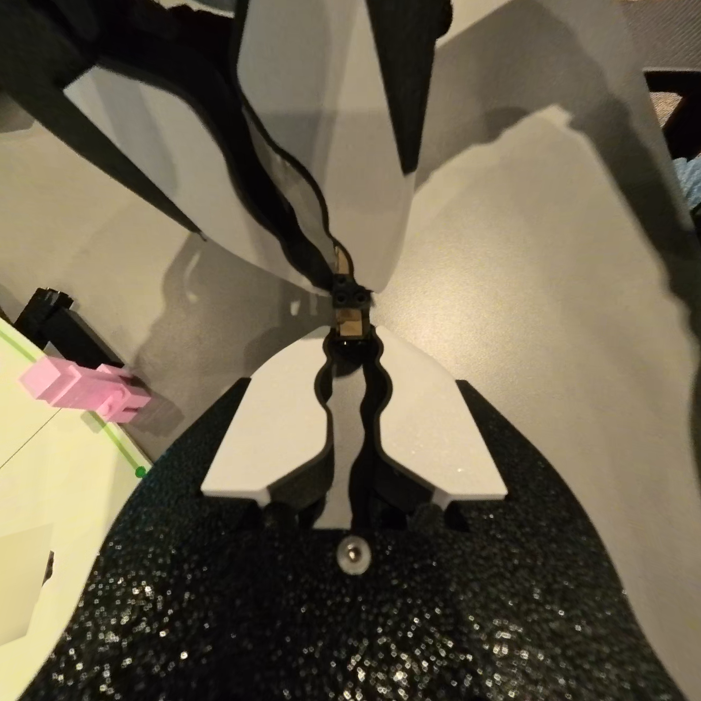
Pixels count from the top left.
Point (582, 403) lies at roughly 5.1 inches from the camera.
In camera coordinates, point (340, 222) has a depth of 3.3 inches.
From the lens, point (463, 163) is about 6.8 inches away.
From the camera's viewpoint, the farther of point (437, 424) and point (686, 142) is point (686, 142).
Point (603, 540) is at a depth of 4.6 inches.
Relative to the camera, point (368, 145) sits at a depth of 2.6 inches.
